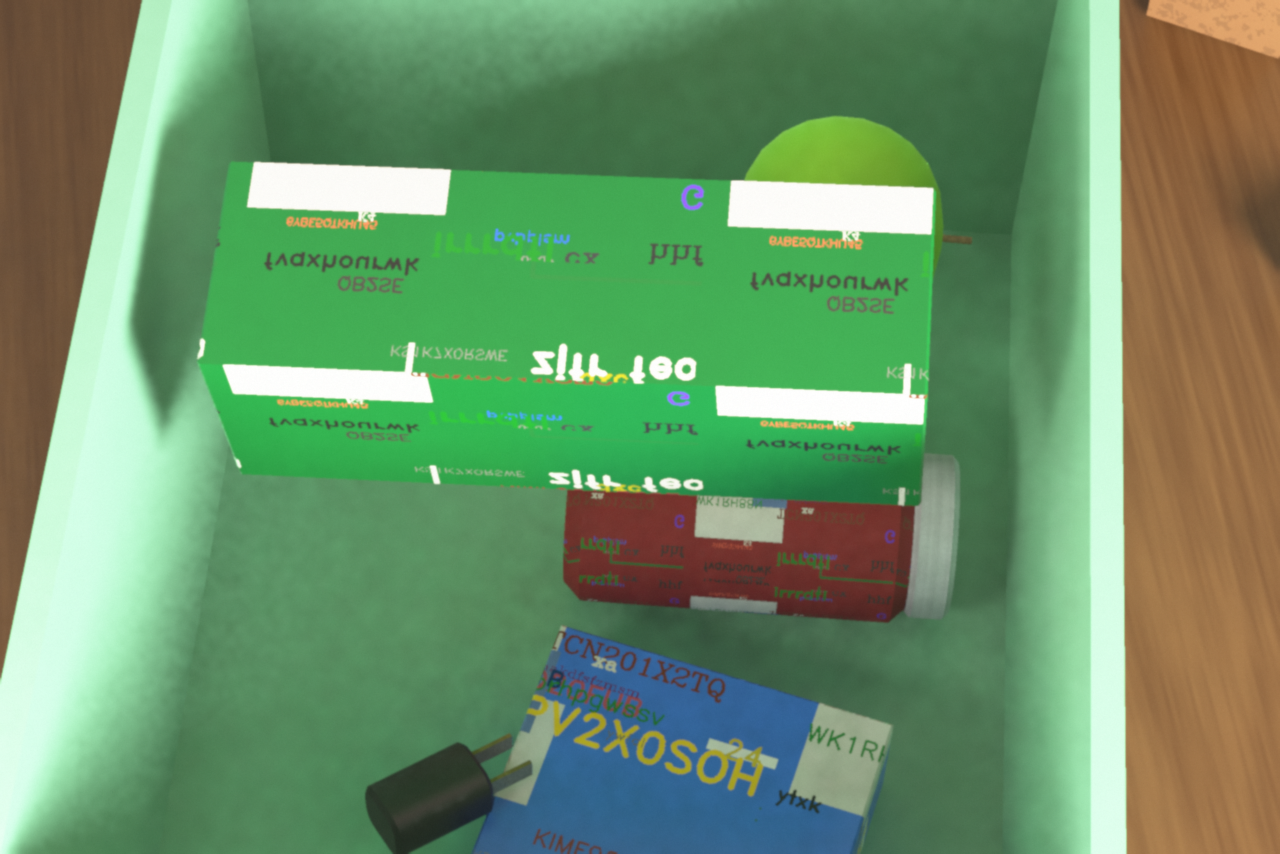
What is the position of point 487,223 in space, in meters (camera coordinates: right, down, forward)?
(-0.045, -0.060, 0.914)

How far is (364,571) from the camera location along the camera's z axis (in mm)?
1096

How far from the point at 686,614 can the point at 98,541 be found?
0.848 feet

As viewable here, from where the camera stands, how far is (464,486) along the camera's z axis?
3.659ft

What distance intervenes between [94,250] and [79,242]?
27.6cm

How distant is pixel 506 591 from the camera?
1093mm

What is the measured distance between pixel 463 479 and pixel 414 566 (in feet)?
0.489

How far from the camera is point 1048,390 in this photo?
999 millimetres

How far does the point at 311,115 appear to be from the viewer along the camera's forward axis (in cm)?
114.7

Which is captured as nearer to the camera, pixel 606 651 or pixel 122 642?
pixel 122 642

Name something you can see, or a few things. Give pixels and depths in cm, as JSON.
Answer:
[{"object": "box", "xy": [573, 331], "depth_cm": 89.6}]

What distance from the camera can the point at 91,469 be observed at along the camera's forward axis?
883mm

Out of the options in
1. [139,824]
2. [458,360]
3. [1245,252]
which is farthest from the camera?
[1245,252]

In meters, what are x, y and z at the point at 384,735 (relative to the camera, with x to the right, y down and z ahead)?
(-0.088, 0.106, 1.062)

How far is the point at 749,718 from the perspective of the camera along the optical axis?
1.017m

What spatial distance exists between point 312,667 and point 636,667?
123 millimetres

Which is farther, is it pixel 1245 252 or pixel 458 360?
pixel 1245 252

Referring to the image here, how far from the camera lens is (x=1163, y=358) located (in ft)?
3.780
